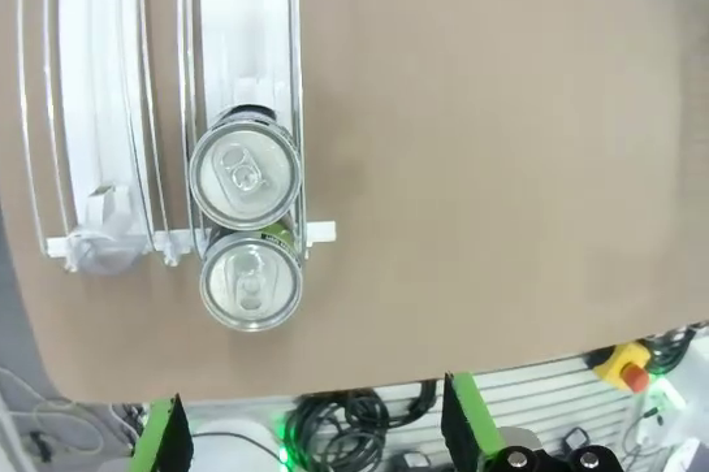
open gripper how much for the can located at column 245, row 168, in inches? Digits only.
2.2
